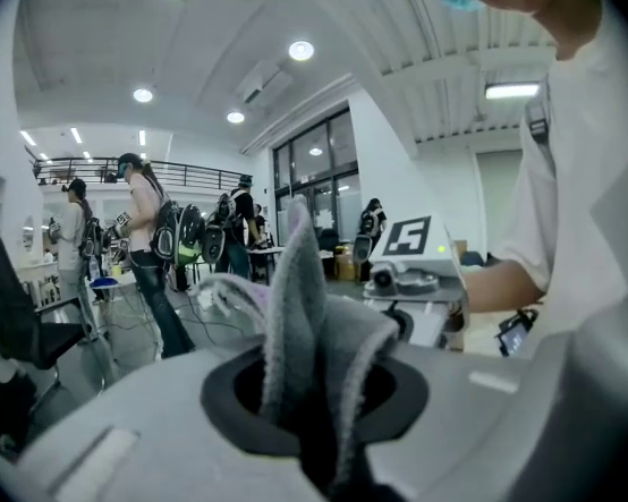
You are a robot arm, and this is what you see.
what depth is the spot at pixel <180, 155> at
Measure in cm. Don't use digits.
Four hundred thirty-three centimetres
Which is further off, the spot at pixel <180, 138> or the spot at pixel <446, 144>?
The spot at pixel <180, 138>
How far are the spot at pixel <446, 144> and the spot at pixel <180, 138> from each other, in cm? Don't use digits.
Seven hundred fifty-five centimetres
